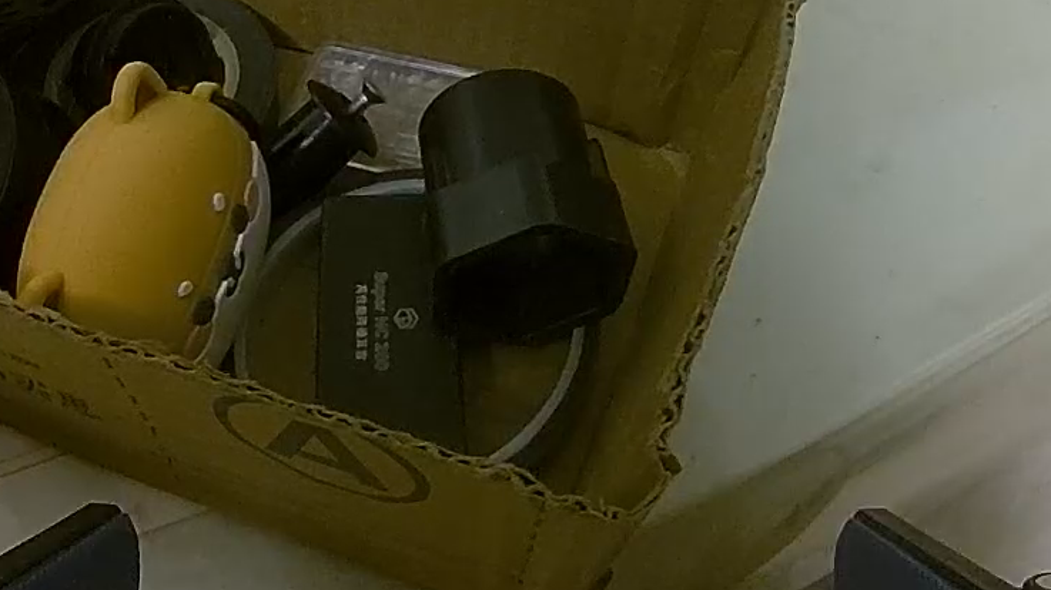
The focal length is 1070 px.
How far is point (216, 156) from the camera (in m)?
0.215
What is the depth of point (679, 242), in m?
0.237
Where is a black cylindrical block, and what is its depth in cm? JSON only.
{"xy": [528, 211], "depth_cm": 20.9}
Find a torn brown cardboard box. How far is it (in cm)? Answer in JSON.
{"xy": [278, 468], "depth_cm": 18.7}
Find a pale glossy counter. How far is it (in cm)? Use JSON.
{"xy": [1006, 12], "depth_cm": 34.0}
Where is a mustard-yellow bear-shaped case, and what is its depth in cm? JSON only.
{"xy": [150, 218], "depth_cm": 20.4}
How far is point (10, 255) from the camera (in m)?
0.212
